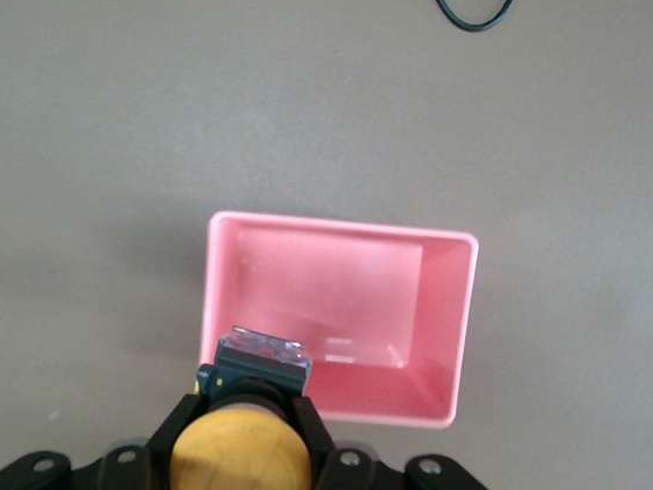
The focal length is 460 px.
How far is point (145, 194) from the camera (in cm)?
31.1
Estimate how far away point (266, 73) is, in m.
0.301
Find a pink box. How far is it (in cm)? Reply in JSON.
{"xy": [375, 296], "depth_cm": 31.4}
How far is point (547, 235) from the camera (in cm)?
31.1
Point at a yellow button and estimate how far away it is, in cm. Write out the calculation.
Position in the image: (239, 463)
Edge pixels: (170, 472), (310, 472)
Apparent span = 310 - 170 = 140 px
True span ≈ 3.7 cm
Depth = focal length × true span / apparent span = 460 × 3.7 / 140 = 12.2 cm
